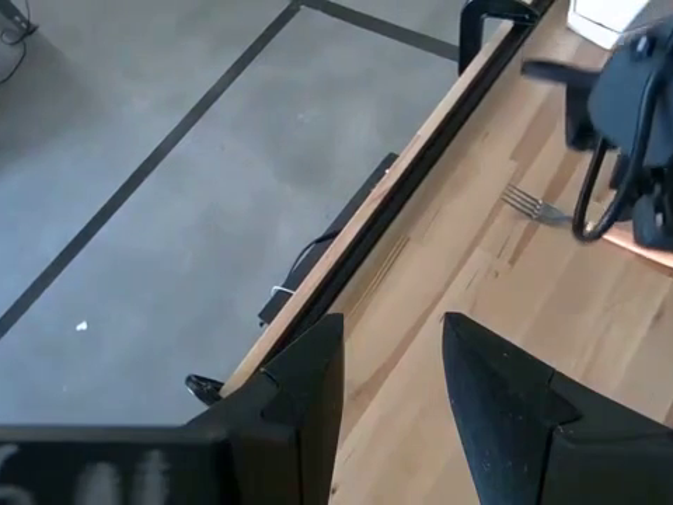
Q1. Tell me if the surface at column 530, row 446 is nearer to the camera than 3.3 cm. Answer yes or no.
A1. no

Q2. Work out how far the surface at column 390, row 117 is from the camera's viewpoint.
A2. 170 cm

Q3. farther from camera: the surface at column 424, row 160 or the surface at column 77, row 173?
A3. the surface at column 77, row 173

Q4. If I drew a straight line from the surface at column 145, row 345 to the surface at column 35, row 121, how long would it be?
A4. 135 cm

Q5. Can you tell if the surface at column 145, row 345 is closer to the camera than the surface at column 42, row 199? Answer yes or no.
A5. yes

